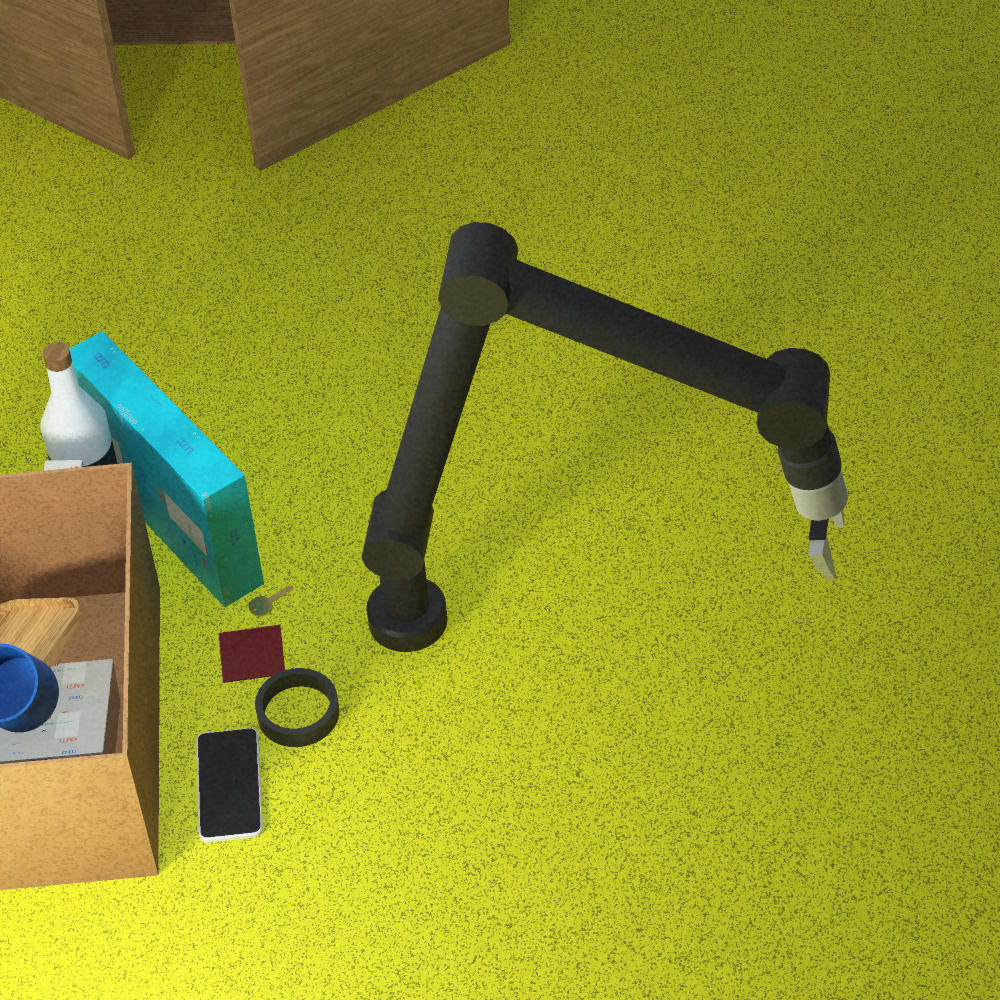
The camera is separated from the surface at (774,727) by 9 ft.
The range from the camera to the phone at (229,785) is 9 ft.
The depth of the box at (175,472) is 10 ft.
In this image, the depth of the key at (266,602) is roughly 10 ft.
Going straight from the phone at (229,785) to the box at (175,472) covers 1 ft.
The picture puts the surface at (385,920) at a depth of 9 ft.
